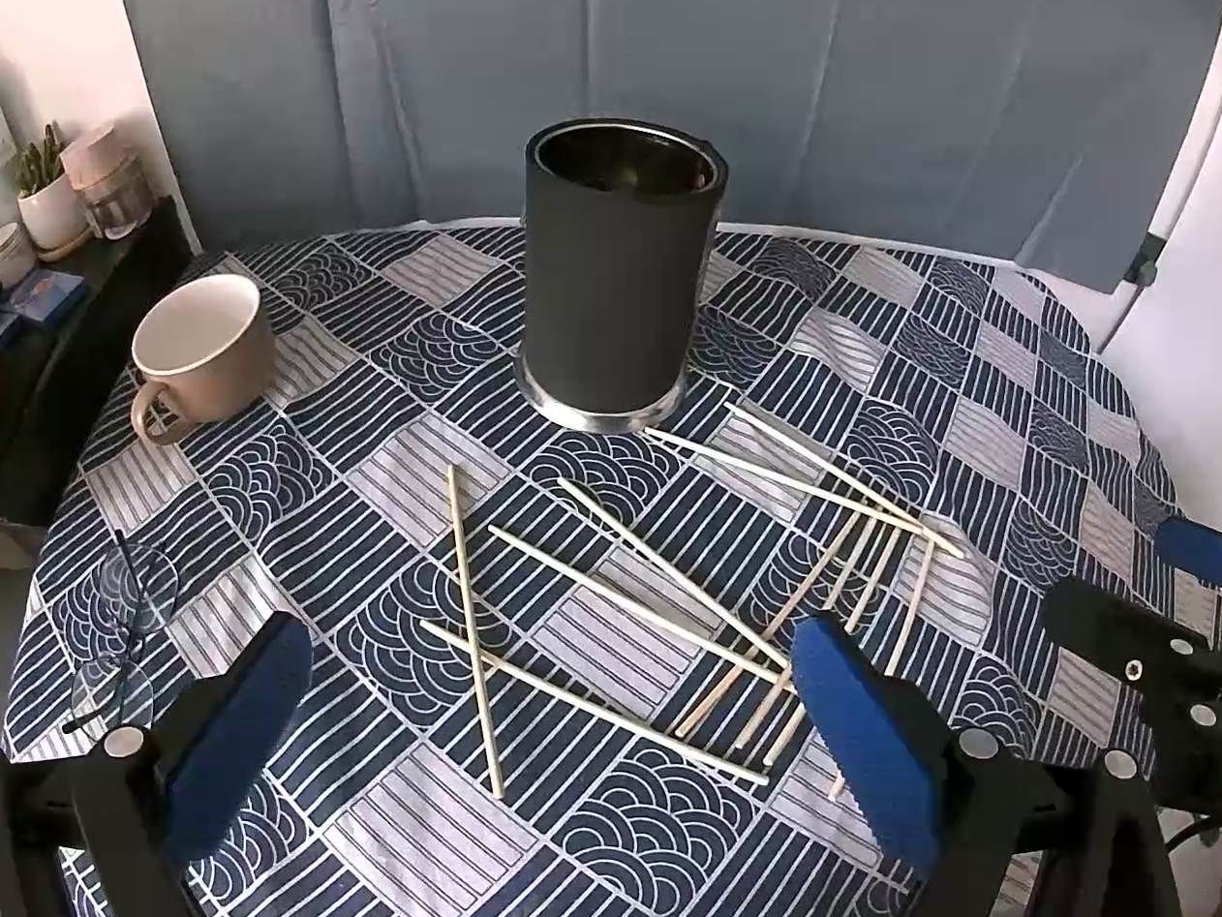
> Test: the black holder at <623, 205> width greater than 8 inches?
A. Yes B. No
B. No
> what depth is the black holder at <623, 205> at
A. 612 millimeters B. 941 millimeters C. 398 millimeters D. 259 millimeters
D. 259 millimeters
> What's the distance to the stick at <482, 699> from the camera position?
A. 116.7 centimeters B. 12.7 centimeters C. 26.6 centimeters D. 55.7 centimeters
C. 26.6 centimeters
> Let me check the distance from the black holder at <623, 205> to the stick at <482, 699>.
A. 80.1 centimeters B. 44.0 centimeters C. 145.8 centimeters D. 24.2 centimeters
D. 24.2 centimeters
